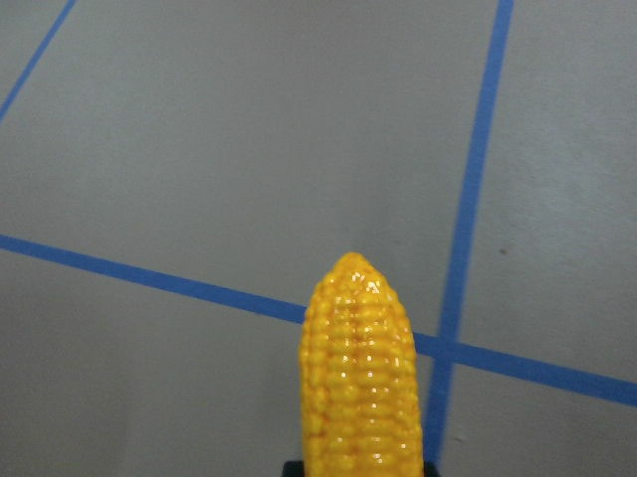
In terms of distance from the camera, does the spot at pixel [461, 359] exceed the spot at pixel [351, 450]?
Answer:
yes
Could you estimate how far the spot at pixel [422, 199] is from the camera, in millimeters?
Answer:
262 mm
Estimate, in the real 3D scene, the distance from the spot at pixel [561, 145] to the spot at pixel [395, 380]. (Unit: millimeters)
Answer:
188 mm
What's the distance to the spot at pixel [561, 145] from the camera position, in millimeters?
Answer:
255 mm
